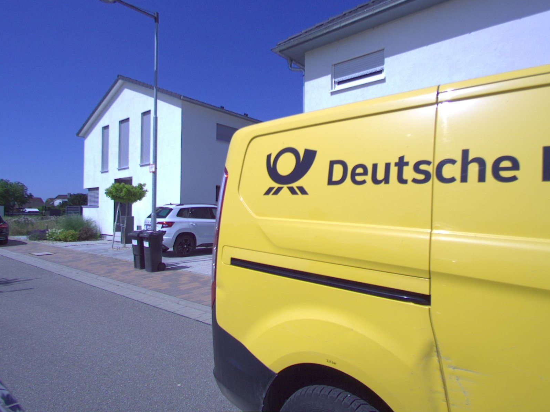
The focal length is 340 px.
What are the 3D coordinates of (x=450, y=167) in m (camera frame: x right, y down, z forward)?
(0.67, -0.15, 1.37)

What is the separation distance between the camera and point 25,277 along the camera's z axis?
738 centimetres

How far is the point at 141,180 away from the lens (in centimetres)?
1470

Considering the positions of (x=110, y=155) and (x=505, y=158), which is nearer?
(x=505, y=158)

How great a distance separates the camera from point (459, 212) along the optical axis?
1170 millimetres

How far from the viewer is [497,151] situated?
128cm

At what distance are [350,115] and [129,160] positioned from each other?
1517 centimetres

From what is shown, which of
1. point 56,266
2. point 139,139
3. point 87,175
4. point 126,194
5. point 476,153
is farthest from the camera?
point 87,175

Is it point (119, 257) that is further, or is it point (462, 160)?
point (119, 257)

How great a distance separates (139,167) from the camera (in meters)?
14.8

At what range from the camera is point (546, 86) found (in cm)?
119

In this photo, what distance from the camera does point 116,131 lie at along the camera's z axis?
53.3 feet

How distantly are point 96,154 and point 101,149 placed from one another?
21.3 inches

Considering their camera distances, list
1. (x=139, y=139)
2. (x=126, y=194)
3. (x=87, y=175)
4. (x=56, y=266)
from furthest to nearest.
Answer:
1. (x=87, y=175)
2. (x=139, y=139)
3. (x=126, y=194)
4. (x=56, y=266)

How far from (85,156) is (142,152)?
5.90 meters

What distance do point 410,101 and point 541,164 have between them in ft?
1.56

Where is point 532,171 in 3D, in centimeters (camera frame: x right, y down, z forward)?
(87, -11, 121)

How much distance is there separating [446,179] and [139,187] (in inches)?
591

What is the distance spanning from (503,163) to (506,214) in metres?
0.20

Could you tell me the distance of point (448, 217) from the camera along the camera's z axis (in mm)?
1194

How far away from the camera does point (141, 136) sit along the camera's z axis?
48.9ft

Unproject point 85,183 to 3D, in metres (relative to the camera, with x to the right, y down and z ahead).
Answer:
(-10.54, -1.21, 18.45)

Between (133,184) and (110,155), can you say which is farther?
(110,155)
